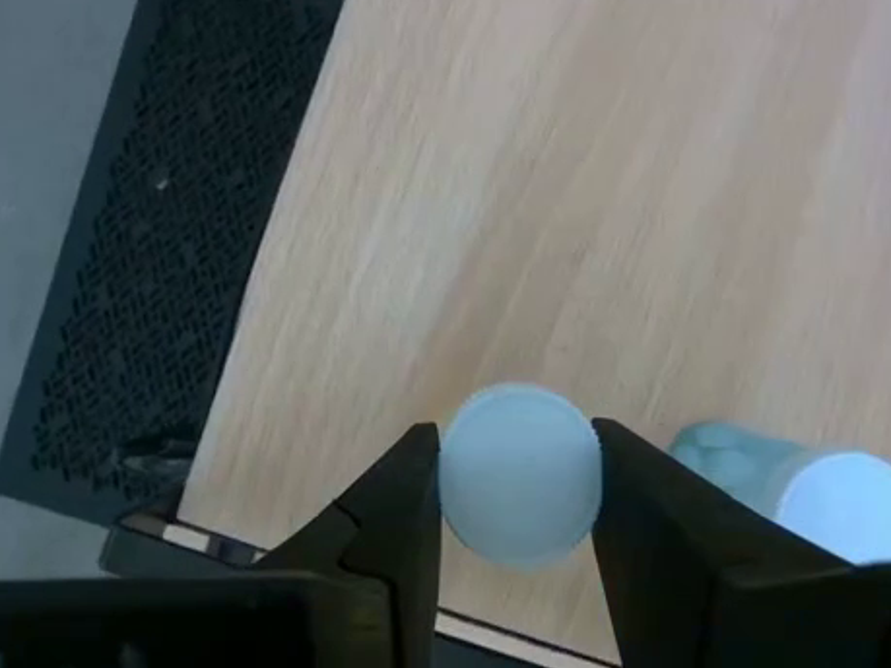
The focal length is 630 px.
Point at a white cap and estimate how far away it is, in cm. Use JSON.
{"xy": [523, 451], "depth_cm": 9.4}
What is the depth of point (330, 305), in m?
0.168
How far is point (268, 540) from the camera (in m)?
0.168
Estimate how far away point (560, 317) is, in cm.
16.8
